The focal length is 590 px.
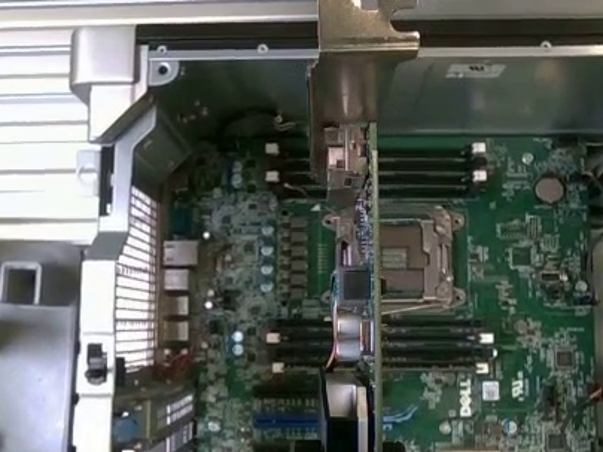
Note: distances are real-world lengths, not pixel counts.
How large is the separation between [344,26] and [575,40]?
0.613ft

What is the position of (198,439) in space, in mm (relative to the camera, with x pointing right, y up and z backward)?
(-73, -152, -408)

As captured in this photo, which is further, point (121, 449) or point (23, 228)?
point (23, 228)

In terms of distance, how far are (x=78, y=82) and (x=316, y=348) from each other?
0.226 m

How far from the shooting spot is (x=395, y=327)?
1.357 ft

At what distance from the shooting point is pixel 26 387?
0.436 metres

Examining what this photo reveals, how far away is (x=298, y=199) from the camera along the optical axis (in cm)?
43.2

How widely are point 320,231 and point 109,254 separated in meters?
0.179

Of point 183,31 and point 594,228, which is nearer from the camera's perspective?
point 183,31

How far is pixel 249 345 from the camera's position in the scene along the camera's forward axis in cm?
41.5

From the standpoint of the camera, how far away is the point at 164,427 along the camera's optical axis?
0.335m

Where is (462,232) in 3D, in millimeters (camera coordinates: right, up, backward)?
(116, -5, -424)

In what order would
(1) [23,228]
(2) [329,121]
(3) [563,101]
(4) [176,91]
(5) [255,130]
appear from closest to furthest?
(2) [329,121], (4) [176,91], (3) [563,101], (5) [255,130], (1) [23,228]

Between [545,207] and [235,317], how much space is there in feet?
0.778

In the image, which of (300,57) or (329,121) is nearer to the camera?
(329,121)

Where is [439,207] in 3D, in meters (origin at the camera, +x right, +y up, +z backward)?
(0.099, 0.013, -0.425)

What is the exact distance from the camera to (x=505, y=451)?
39.7cm

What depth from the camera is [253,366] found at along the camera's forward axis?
41.3 cm

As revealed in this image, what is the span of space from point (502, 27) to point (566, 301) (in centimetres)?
21.3

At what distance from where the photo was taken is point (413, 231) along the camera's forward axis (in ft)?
1.391

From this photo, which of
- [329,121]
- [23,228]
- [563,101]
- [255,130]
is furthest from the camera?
[23,228]

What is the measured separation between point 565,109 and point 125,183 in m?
0.277

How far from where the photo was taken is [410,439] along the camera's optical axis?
1.317 feet
